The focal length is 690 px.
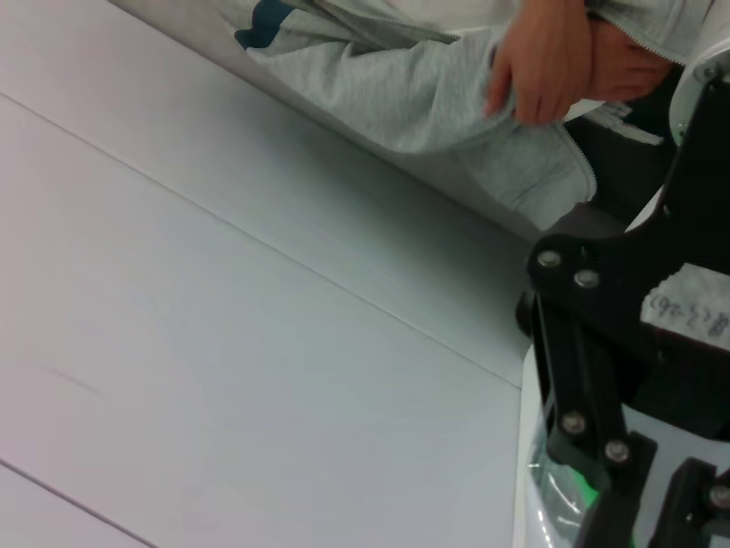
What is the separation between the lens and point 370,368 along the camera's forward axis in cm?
71.9

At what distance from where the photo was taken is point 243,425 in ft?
1.92

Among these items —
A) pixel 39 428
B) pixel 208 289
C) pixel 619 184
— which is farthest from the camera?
pixel 619 184

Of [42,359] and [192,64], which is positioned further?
[192,64]

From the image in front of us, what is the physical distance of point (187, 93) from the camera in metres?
0.98

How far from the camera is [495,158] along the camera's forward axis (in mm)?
816

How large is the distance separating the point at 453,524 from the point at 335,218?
0.44m

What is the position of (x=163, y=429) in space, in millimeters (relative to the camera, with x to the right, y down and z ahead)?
(-151, 119, 545)

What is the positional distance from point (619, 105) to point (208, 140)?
0.50 meters

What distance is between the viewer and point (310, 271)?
2.630 ft

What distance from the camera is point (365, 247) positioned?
0.90 metres

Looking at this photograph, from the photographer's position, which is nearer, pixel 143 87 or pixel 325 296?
pixel 325 296

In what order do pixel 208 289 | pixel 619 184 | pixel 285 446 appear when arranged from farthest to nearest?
pixel 619 184 > pixel 208 289 > pixel 285 446

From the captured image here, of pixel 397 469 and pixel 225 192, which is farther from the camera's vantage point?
pixel 225 192

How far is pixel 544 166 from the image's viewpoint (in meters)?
0.79

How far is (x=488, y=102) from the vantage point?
2.396 ft

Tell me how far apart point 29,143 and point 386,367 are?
0.44m

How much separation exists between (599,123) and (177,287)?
1.624 feet

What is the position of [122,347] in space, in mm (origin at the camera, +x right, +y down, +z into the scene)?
(-197, 59, 587)

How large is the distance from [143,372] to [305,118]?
62.2 cm

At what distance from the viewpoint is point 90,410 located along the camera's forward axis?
52.8cm

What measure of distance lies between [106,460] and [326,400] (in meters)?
0.21

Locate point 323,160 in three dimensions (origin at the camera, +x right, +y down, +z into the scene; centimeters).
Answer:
(-5.0, -17.3, 102.5)
